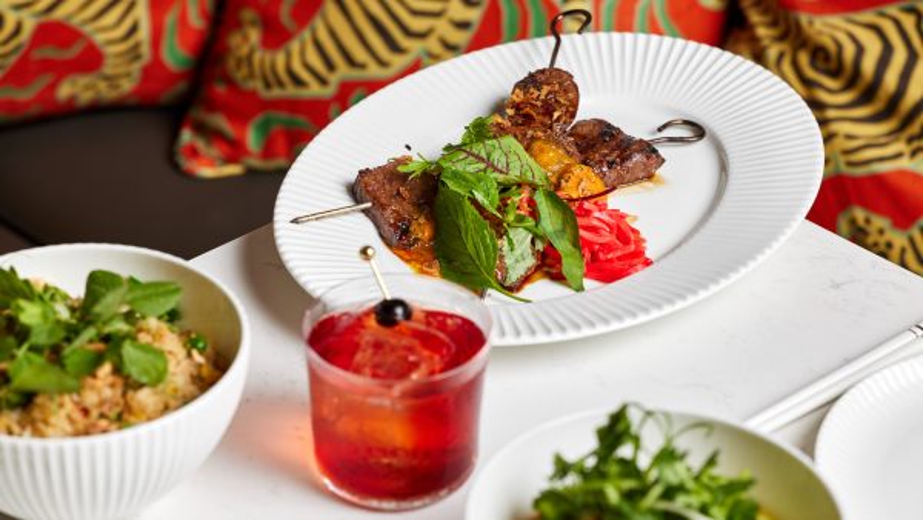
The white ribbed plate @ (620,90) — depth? About 1037 mm
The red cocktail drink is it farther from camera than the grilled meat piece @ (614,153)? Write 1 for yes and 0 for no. 0
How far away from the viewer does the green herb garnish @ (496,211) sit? About 893 mm
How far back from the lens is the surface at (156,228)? About 1261 mm
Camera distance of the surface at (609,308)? About 839 mm
